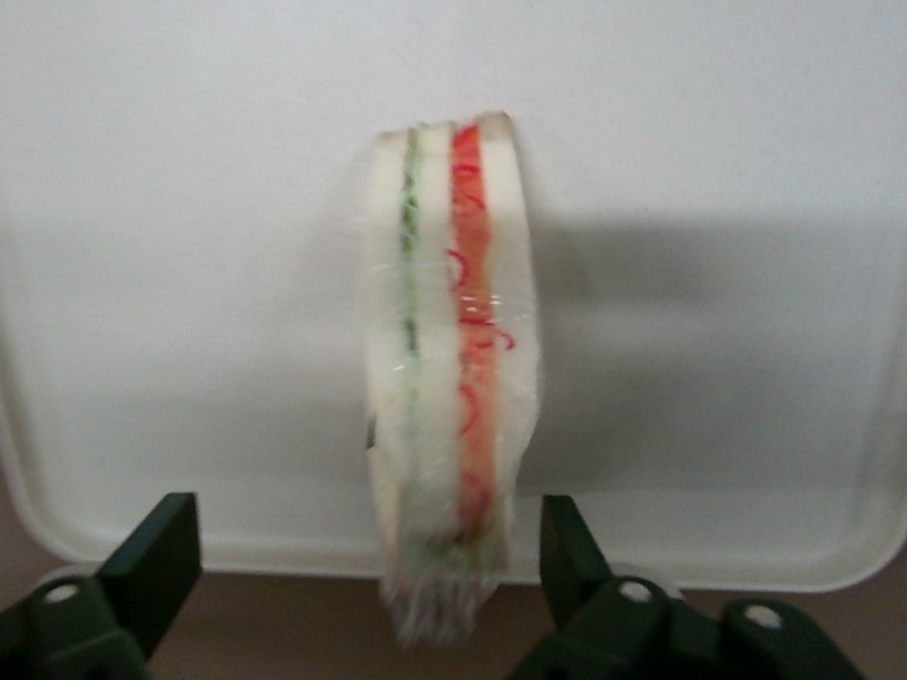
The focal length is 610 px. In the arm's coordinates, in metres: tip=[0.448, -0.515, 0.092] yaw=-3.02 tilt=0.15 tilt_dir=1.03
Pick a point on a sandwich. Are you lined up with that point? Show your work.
Sandwich: pixel (447, 383)
Going straight down, the gripper lands at: (377, 493)
Offset right in the image ~ 0.020 m
Offset up in the image ~ 0.031 m
Image right, in the arm's axes = (cos(yaw), sin(yaw)) = (cos(-3.02), sin(-3.02)) = (-0.993, -0.121)
Image up, in the arm's axes = (-sin(yaw), cos(yaw)) = (0.121, -0.993)
Move = offset right * image right + offset up * image up = 0.020 * (-0.993, -0.121) + 0.031 * (0.121, -0.993) = (-0.016, -0.033) m
New position = tip + move = (0.448, -0.515) + (-0.016, -0.033) = (0.432, -0.548) m
Distance to move = sqrt((-0.016)**2 + (-0.033)**2) = 0.037 m
Lined up (within 0.02 m)? 0.037 >= 0.02, so no
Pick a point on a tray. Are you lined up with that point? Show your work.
Tray: pixel (164, 208)
Going straight down, the gripper lands at: (377, 493)
Offset right in the image ~ -0.093 m
Offset up in the image ~ 0.069 m
Image right, in the arm's axes = (cos(yaw), sin(yaw)) = (cos(-3.02), sin(-3.02)) = (-0.993, -0.121)
Image up, in the arm's axes = (-sin(yaw), cos(yaw)) = (0.121, -0.993)
Move = offset right * image right + offset up * image up = -0.093 * (-0.993, -0.121) + 0.069 * (0.121, -0.993) = (0.101, -0.057) m
New position = tip + move = (0.448, -0.515) + (0.101, -0.057) = (0.549, -0.572) m
Distance to move = sqrt(0.101**2 + (-0.057)**2) = 0.116 m
Lined up (within 0.02 m)? 0.116 >= 0.02, so no
